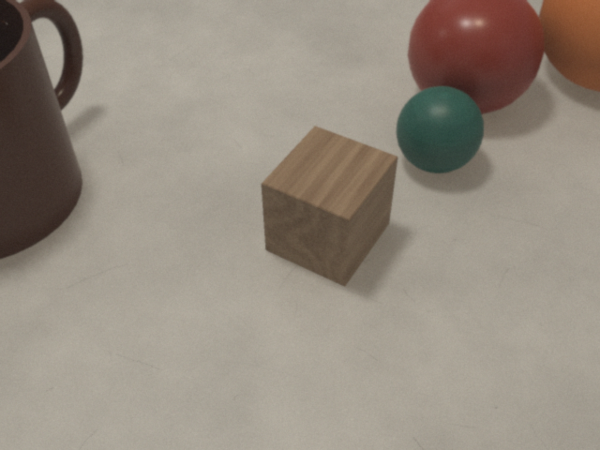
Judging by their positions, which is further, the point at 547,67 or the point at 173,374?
the point at 547,67

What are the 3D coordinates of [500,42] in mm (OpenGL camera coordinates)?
(98, 89, -330)

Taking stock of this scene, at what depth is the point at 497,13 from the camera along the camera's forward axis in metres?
0.33

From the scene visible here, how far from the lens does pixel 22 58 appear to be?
0.885ft

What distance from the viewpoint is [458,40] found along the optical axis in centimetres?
33.3

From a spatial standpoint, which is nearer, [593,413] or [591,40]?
[593,413]

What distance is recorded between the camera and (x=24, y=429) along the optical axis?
251mm

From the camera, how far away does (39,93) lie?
11.25 inches

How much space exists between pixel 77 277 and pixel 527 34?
24.5 cm

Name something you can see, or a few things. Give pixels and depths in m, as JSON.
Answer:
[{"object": "mug", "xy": [36, 126], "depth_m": 0.286}]

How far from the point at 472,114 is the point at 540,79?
0.356 ft

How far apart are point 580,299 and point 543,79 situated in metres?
0.16

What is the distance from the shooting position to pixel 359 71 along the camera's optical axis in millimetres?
407

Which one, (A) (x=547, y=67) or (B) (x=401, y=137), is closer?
(B) (x=401, y=137)

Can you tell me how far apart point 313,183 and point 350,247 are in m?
0.03

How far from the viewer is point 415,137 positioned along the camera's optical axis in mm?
320

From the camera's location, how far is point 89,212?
0.33m

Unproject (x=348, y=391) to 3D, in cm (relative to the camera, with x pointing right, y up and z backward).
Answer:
(1.9, -6.4, -26.1)
